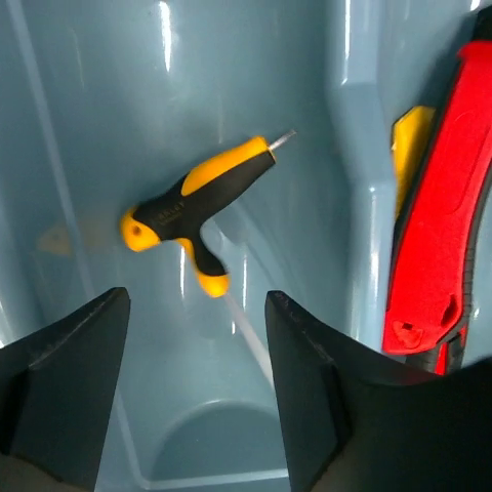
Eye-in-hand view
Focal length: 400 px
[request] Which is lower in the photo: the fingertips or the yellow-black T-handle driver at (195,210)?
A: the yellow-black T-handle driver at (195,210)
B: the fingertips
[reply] B
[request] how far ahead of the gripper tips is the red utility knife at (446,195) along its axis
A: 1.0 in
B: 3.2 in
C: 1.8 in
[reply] C
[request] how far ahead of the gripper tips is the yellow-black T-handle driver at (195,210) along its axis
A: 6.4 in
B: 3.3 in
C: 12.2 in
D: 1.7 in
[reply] D
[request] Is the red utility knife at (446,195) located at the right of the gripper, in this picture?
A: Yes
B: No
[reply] A
